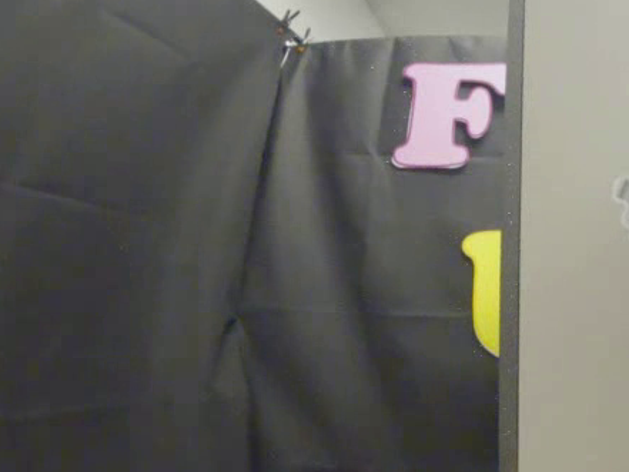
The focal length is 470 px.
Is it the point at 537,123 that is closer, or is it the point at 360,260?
the point at 537,123

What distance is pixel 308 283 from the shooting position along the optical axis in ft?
2.566

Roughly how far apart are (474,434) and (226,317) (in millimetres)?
474

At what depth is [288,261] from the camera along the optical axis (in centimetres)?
80.8

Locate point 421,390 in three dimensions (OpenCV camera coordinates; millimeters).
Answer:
(154, 273, 664)

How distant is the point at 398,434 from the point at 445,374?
5.58 inches

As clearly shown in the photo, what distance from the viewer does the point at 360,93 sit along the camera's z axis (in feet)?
2.753

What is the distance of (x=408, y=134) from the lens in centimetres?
80.6

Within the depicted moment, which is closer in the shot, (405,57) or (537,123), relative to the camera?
(537,123)

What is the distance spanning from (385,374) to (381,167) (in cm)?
39.3

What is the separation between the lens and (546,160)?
261mm

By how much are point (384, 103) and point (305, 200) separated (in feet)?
0.818

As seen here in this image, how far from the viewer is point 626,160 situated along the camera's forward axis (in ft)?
0.753

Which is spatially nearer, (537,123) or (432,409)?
(537,123)

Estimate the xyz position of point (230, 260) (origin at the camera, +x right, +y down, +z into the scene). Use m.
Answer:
(-0.157, 0.046, 0.827)

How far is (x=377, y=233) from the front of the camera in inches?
29.87

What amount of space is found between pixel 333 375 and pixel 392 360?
0.110m

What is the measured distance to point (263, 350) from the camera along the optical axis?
80.3 cm

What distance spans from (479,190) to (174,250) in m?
0.502

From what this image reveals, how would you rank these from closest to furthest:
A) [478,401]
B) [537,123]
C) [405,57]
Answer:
[537,123]
[478,401]
[405,57]

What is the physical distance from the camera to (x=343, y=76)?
2.843 ft

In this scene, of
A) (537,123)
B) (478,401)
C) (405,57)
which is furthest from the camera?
(405,57)

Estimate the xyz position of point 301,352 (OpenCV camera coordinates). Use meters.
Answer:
(-0.032, 0.221, 0.767)
